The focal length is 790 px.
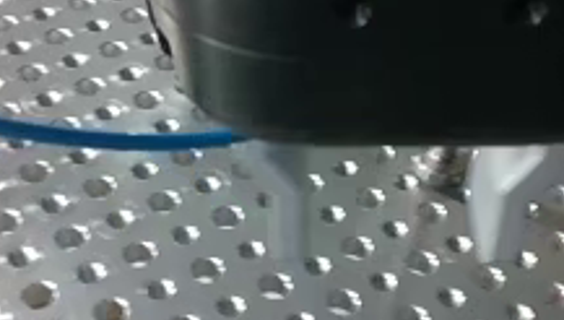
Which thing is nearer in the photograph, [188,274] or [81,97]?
[188,274]

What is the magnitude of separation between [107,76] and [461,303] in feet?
0.455

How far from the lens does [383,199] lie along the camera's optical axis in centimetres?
24.4

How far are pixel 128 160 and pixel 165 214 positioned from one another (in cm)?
2.4

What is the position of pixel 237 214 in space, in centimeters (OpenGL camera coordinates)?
(-1.3, -1.6, -23.8)

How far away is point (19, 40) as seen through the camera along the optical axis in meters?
0.280

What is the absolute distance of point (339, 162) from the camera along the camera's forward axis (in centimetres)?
25.2

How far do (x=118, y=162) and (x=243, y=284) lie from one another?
5.9 centimetres

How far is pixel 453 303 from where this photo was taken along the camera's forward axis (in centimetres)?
22.3

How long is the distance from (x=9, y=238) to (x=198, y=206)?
0.175 feet

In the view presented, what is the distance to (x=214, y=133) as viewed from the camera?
0.255 m

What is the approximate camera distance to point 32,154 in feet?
0.813

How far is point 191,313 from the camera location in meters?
0.213

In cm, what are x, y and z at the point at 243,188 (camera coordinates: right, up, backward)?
(-1.2, -0.9, -24.4)

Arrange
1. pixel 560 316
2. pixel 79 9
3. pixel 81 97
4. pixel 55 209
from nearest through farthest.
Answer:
1. pixel 560 316
2. pixel 55 209
3. pixel 81 97
4. pixel 79 9

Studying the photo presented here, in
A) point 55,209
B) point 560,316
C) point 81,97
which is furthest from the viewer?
point 81,97

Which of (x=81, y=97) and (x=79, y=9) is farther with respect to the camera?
(x=79, y=9)

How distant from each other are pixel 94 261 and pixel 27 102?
6.7cm

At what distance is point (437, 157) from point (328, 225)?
1.69 inches

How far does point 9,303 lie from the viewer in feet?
0.701

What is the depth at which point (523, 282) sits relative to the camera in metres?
0.225

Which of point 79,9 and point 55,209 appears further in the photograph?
point 79,9

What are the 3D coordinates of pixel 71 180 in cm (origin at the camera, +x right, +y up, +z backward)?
(-6.3, -0.6, -24.2)
